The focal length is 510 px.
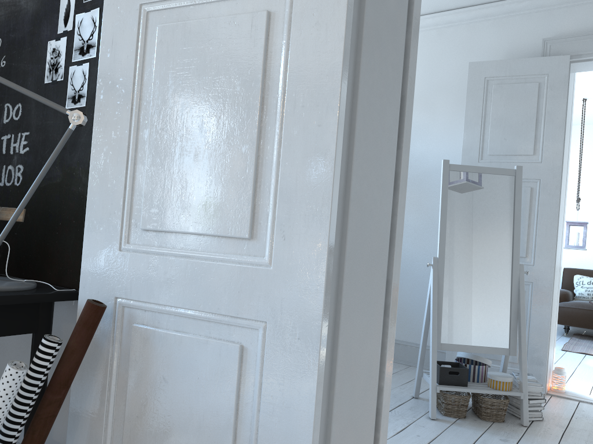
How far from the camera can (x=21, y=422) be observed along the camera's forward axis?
1137 mm

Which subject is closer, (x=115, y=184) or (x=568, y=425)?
(x=115, y=184)

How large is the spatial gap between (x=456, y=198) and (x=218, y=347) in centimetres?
234

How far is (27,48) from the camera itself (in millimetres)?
1744

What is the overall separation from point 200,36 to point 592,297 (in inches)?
264

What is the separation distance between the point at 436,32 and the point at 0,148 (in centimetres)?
347

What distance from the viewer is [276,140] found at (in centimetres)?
108

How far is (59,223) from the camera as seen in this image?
1.57 meters

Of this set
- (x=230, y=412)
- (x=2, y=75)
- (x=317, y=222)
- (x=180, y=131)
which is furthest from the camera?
(x=2, y=75)

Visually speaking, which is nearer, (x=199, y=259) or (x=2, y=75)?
(x=199, y=259)

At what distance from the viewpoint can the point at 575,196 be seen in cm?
706

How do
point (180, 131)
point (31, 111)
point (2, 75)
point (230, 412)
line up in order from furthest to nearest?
point (2, 75) → point (31, 111) → point (180, 131) → point (230, 412)

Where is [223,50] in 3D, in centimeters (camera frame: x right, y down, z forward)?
(-16, -40, 114)

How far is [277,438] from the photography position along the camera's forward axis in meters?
1.04

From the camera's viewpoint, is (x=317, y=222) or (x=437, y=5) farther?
(x=437, y=5)

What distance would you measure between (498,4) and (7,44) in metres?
3.36

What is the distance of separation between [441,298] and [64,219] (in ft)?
7.16

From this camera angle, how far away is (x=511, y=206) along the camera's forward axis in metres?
3.11

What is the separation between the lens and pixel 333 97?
1022 mm

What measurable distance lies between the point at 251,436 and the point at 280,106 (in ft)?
2.27

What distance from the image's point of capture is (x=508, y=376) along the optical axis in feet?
9.62

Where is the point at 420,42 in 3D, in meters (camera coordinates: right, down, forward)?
(1.02, -1.56, 4.23)

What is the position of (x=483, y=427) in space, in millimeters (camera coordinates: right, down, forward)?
(1014, 1066, 2787)
